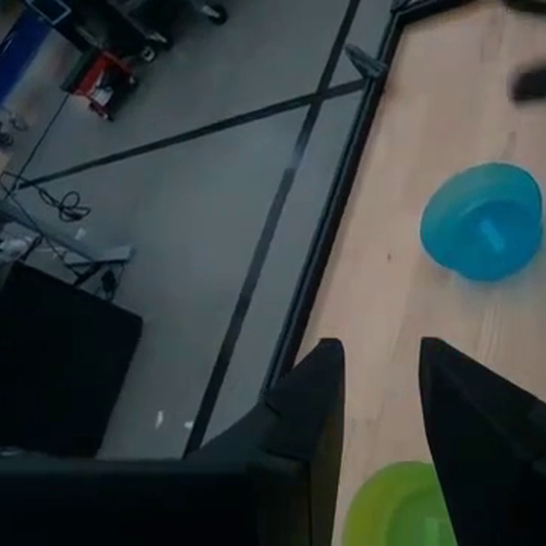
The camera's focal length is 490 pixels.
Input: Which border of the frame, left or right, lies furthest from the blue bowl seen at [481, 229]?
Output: left
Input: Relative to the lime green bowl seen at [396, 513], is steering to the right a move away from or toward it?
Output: toward
